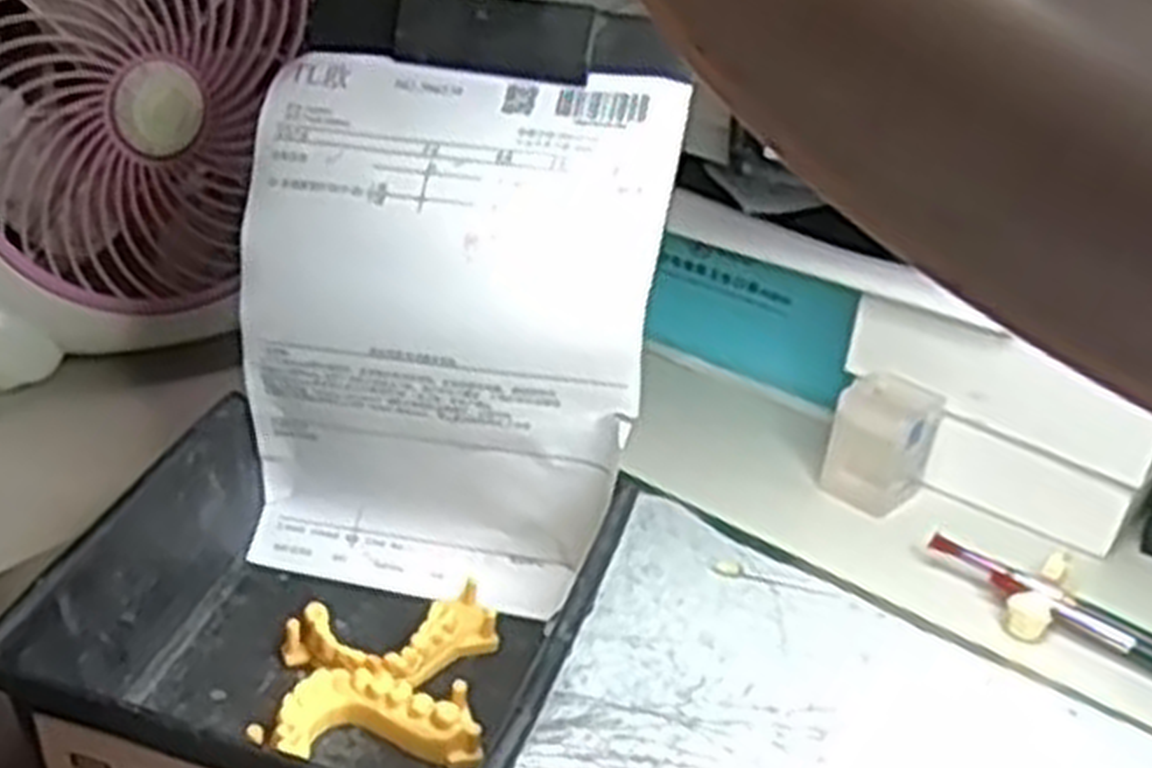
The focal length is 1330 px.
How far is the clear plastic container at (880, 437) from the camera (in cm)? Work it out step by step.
Opposite edges: (901, 378), (859, 510)
Physical size ≈ 6.1 cm
Size in pixels = √((901 - 859)² + (510 - 378)²) = 139 px
Distance = focal length × physical size / size in pixels = 1330 × 6.1 / 139 = 58.4 cm
